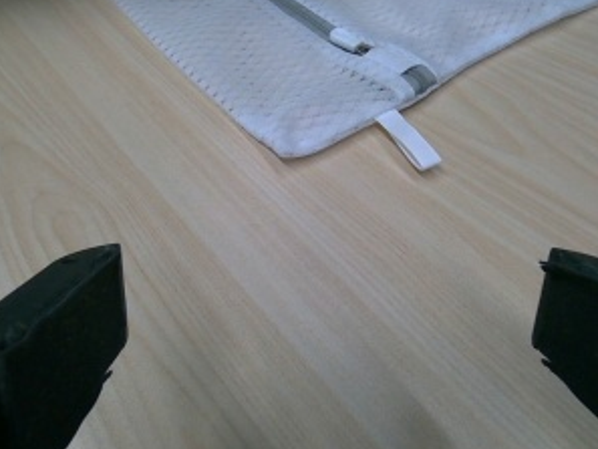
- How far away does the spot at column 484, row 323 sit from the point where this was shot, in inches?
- ~5.5 inches.
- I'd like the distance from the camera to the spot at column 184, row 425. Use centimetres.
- ~11.8 centimetres.
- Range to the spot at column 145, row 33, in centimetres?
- ~23.5 centimetres.
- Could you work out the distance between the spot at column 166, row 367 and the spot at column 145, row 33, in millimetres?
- ~186 millimetres.
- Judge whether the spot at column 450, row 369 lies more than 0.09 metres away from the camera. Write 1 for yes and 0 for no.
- 1
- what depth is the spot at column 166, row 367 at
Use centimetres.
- ~12.8 centimetres.
